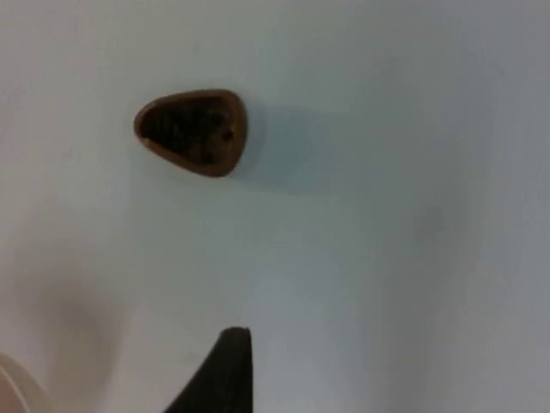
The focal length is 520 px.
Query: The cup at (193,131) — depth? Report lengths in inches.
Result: about 16.8 inches
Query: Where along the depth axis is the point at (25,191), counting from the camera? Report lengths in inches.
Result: about 17.6 inches
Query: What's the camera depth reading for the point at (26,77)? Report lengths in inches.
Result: about 18.3 inches
